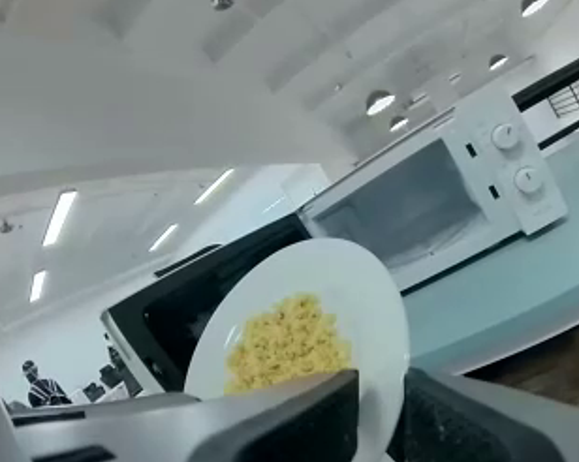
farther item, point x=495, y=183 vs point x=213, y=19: point x=213, y=19
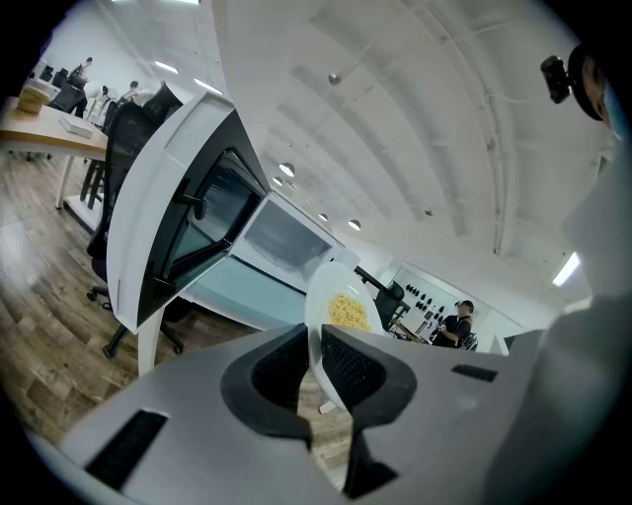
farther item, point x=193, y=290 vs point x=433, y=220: point x=433, y=220
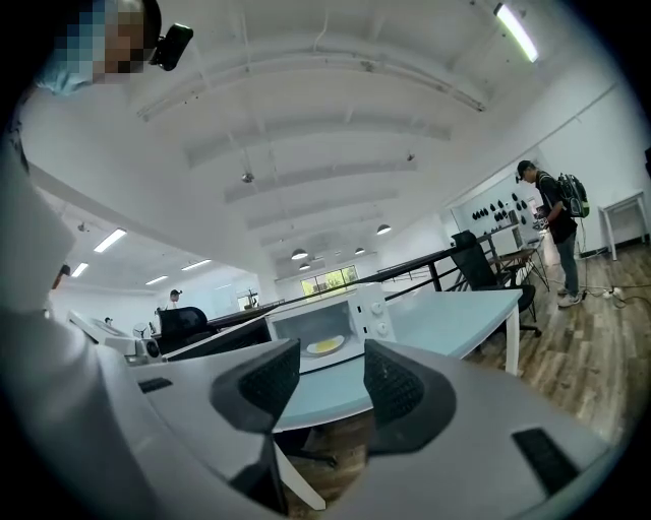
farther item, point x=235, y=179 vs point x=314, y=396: point x=235, y=179
